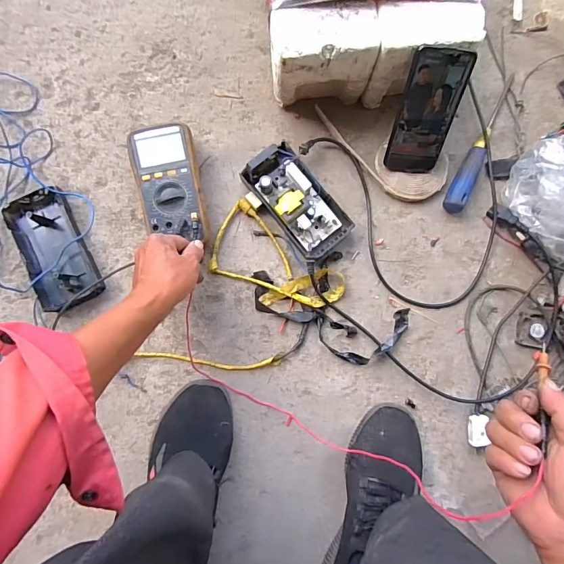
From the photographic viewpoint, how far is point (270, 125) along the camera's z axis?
609mm

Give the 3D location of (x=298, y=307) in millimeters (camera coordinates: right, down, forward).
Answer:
(25, 39, 595)

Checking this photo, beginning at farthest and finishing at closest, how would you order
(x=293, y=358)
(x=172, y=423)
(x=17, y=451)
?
(x=293, y=358) > (x=172, y=423) > (x=17, y=451)

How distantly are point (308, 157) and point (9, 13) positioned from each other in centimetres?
51.4

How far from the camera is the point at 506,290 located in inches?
24.59

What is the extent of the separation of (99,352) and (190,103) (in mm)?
425

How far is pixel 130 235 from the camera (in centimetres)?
58.7

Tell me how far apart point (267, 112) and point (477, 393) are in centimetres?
54.3

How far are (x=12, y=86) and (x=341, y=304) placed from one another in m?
0.601

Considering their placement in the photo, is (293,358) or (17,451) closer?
(17,451)

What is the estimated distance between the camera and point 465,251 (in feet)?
2.048

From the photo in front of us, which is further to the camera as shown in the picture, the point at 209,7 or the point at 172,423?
the point at 209,7

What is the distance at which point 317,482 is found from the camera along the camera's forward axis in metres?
0.569

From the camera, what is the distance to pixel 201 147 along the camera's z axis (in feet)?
1.969

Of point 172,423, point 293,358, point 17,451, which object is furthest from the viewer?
point 293,358

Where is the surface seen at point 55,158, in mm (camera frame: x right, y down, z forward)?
(-345, -188, 592)

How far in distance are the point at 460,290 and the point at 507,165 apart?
21.5cm

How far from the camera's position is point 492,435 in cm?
36.5

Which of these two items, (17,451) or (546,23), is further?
(546,23)

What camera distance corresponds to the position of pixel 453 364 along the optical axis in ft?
2.005

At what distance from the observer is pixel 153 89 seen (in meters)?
0.605

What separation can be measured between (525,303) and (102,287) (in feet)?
2.145

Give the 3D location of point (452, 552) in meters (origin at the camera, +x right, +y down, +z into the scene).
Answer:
(0.158, 0.251, 0.361)
